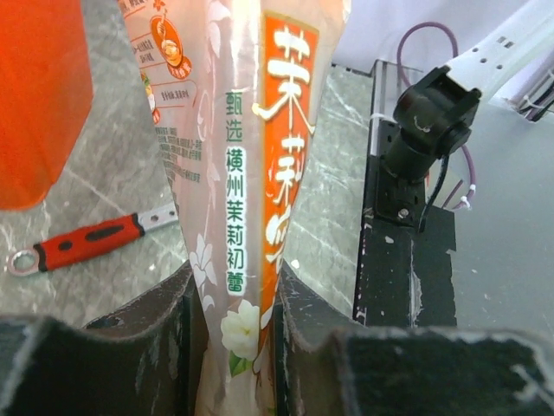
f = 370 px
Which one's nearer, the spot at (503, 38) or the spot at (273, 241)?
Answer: the spot at (273, 241)
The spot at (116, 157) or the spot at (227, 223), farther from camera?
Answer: the spot at (116, 157)
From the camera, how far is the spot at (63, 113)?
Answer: 42.0 cm
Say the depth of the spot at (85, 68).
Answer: 47.8 cm
